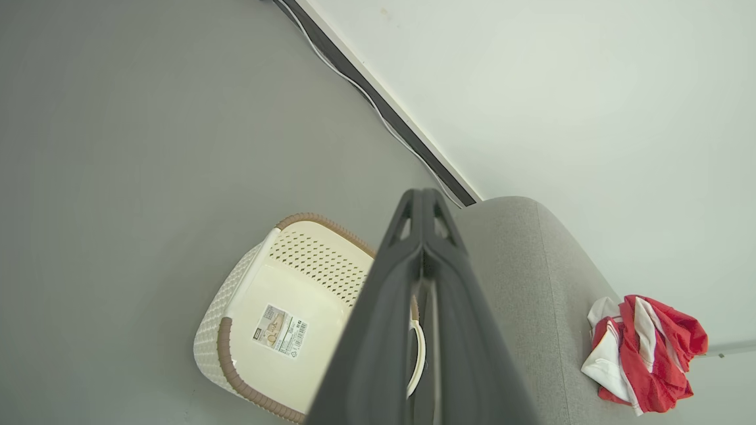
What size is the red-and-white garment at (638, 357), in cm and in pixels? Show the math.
Actual size ≈ 16.7 cm
Opposite edges: (624, 403), (657, 301)
Size in pixels = √((657 − 624)² + (403 − 301)²) = 107 px
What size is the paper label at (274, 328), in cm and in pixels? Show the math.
Actual size ≈ 7.9 cm
Opposite edges: (258, 321), (303, 341)
Size in pixels = √((303 − 258)² + (341 − 321)²) = 49 px
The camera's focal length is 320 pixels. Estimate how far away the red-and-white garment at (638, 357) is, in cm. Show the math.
Distance from the camera = focal length × actual size / size in pixels = 320 × 16.7 / 107 = 49.9 cm
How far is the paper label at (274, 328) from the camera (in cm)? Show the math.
Distance from the camera = focal length × actual size / size in pixels = 320 × 7.9 / 49 = 51.6 cm
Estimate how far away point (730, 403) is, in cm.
111.9
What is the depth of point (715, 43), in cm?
61.8
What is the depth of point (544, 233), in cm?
65.4
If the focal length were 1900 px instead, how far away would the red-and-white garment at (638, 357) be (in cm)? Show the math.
Distance from the camera = focal length × actual size / size in pixels = 1900 × 16.7 / 107 = 296.5 cm
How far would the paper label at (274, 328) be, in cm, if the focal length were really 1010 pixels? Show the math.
Distance from the camera = focal length × actual size / size in pixels = 1010 × 7.9 / 49 = 162.8 cm
